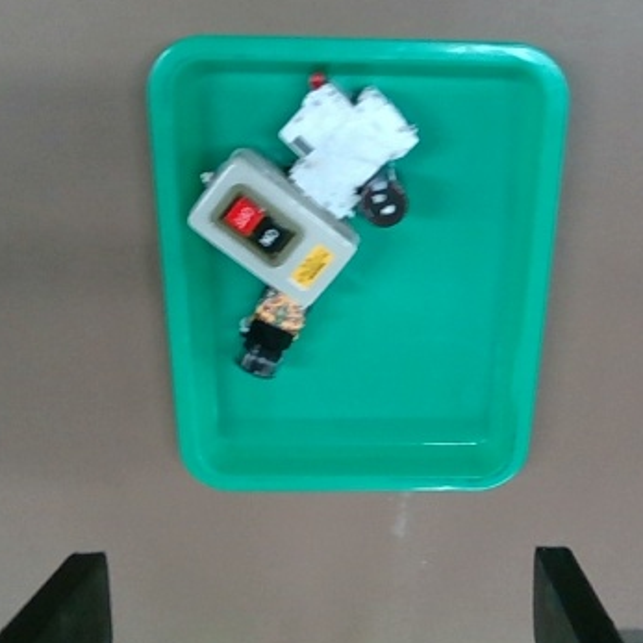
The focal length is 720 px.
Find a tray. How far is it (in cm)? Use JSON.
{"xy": [404, 386], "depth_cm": 55.6}
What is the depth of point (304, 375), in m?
0.549
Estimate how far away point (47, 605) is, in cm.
12.6
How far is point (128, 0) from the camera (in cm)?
44.8
